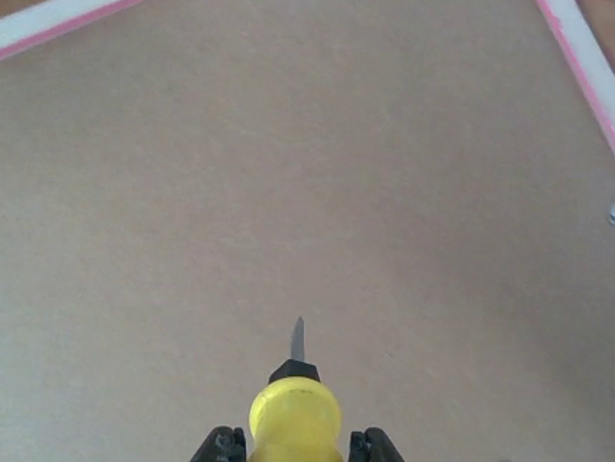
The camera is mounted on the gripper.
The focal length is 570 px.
How far from the camera would you say the yellow screwdriver located at x=295, y=412 is in cm? Format: JSON
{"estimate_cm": 9.9}
For this photo, is the surface at x=297, y=452 or the surface at x=427, y=349 closer to the camera? Format: JSON
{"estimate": "surface at x=297, y=452"}
Estimate the distance between the camera and the surface at x=155, y=144. Give it in cm. Format: JSON
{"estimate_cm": 28.0}
From where this photo was taken, how far away is the surface at x=265, y=371 in cm? Format: JSON
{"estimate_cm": 26.5}
Say the depth of the surface at x=223, y=249. Give it in cm. Format: JSON
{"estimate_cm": 27.4}
Based on this photo, what's the distance between the yellow screwdriver located at x=295, y=412 and the surface at x=155, y=144 in cm? Format: JSON
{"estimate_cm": 20.9}
Tell me the distance between the camera and the surface at x=148, y=427. Give it in cm. Format: JSON
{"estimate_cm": 25.7}
How far does the surface at x=297, y=452 sit from the surface at x=579, y=167 in cm? Format: JSON
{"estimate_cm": 26.4}
